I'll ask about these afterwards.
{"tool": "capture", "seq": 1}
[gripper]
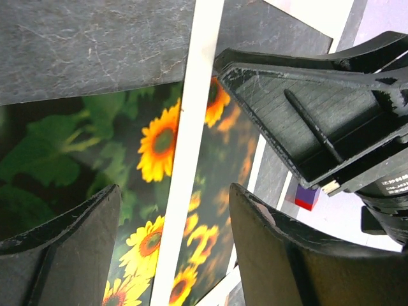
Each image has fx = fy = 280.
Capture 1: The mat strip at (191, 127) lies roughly 5.2cm from the fingertips.
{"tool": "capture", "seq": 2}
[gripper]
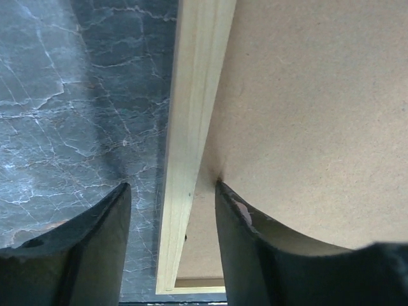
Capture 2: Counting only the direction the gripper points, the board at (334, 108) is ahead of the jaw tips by 0.7cm.
